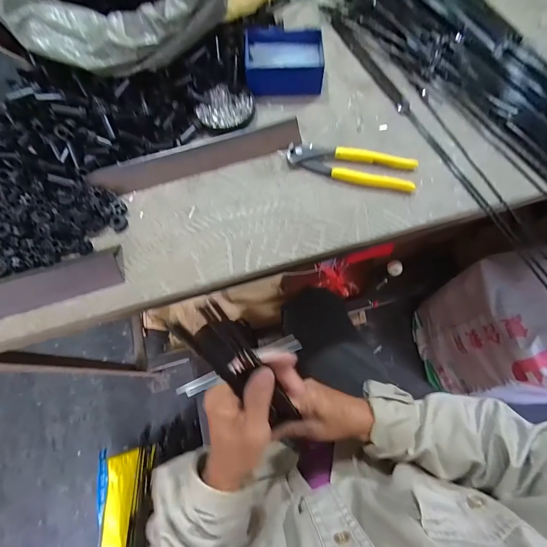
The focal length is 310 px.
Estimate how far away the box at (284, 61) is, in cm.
45.3
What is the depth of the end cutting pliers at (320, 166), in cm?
40.2
